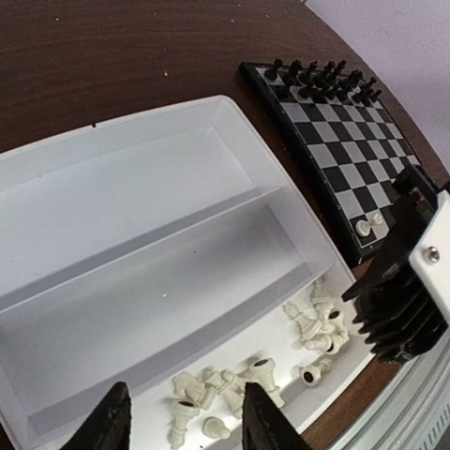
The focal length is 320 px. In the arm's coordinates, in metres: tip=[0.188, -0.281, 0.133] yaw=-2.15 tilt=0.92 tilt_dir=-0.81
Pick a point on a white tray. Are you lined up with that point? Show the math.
White tray: at (92, 127)
Where the gripper would land if lowered straight down: (138, 387)
Gap right in the picture ≈ -0.054 m
Gap up in the picture ≈ 0.177 m
Picture right, in the arm's axes = (cos(yaw), sin(yaw)) = (cos(-2.15), sin(-2.15)) = (-0.547, -0.837)
Picture up, in the arm's axes = (-sin(yaw), cos(yaw)) = (0.837, -0.547)
Move = gap right · picture right + gap up · picture up = -0.054 · (-0.547, -0.837) + 0.177 · (0.837, -0.547) = (0.178, -0.052) m
Goal = tip + move = (0.188, -0.281) + (0.178, -0.052) = (0.366, -0.333) m
Distance to move = √(0.178² + (-0.052)²) = 0.185 m
Lined up (within 0.02 m)? 0.185 ≥ 0.02, so no
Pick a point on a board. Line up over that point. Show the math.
Board: at (353, 159)
Where the gripper would land if lowered straight down: (138, 387)
Gap right in the picture ≈ 0.240 m
Gap up in the picture ≈ 0.241 m
Picture right, in the arm's axes = (cos(yaw), sin(yaw)) = (cos(-2.15), sin(-2.15)) = (-0.547, -0.837)
Picture up, in the arm's axes = (-sin(yaw), cos(yaw)) = (0.837, -0.547)
Move = gap right · picture right + gap up · picture up = 0.240 · (-0.547, -0.837) + 0.241 · (0.837, -0.547) = (0.070, -0.333) m
Goal = tip + move = (0.188, -0.281) + (0.070, -0.333) = (0.258, -0.614) m
Distance to move = √(0.070² + (-0.333)²) = 0.340 m
Lined up to begin with (within 0.02 m)? 0.340 ≥ 0.02, so no
